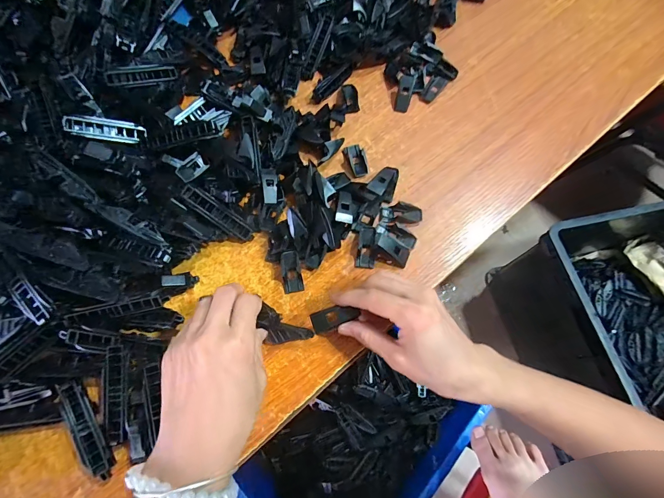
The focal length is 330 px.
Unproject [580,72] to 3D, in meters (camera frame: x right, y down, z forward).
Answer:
(0.313, -0.223, 0.422)

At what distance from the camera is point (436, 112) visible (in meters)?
0.401

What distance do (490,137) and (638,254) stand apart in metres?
0.728

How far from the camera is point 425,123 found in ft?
1.301

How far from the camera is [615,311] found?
2.643 ft

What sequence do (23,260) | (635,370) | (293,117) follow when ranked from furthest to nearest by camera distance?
1. (635,370)
2. (293,117)
3. (23,260)

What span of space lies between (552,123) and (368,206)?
0.802ft

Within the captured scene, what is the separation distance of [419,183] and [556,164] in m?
0.155

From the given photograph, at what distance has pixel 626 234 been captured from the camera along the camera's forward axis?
0.831 metres

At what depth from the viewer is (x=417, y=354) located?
244 mm

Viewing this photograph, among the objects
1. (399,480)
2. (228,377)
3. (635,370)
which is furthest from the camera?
(635,370)

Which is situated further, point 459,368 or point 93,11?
point 93,11

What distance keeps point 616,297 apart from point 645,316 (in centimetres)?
7.3

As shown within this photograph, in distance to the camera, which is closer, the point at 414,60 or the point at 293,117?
the point at 293,117

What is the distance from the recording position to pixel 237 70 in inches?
16.59

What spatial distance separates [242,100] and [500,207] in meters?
0.301

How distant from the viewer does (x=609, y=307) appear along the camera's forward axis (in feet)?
2.651

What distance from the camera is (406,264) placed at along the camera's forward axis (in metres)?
0.330

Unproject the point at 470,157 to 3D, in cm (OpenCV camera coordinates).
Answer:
(15.6, -10.3, 37.8)

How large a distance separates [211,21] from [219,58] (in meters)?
0.056

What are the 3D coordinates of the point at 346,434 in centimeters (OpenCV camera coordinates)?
(2.5, 32.1, 57.9)

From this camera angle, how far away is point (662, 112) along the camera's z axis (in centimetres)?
72.7
